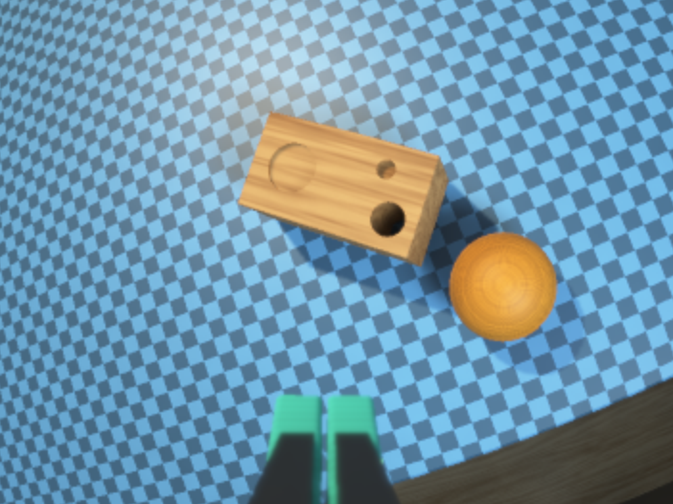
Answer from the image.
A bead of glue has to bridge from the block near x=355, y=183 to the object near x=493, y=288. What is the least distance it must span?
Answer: roughly 1.0in
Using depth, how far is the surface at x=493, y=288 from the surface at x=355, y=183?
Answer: roughly 4.0in
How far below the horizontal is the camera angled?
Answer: roughly 74°
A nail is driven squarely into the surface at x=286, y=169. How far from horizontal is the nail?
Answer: roughly 90°
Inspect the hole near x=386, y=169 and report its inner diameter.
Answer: roughly 0.5in
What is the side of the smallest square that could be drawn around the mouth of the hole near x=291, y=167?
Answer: roughly 1.2in
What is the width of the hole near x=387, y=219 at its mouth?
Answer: roughly 0.8in
